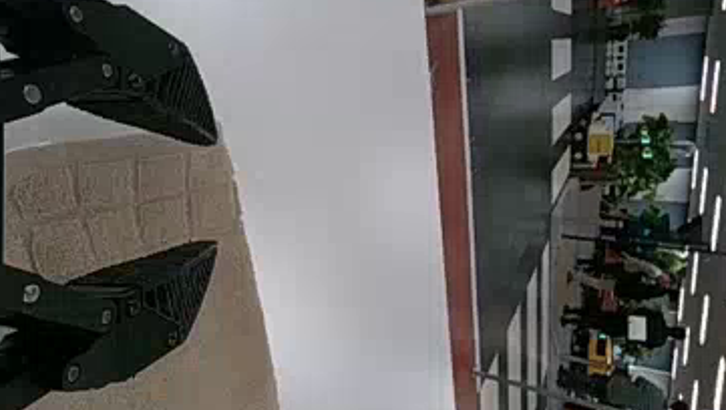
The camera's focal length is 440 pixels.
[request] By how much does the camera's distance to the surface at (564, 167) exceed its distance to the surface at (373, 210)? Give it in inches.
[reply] Approximately 280.0 inches.
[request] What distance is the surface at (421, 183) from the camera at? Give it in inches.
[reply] Approximately 24.3 inches.
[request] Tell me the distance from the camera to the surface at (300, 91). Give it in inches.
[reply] Approximately 15.7 inches.
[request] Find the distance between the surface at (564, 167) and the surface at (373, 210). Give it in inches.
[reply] Approximately 314.0 inches.
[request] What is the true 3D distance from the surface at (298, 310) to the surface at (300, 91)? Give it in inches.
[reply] Approximately 8.2 inches.
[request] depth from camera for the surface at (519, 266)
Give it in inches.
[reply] Approximately 194.5 inches.
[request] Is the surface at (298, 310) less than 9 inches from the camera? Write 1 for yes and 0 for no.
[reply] 0
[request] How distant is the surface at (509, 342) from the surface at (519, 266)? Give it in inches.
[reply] Approximately 33.6 inches.
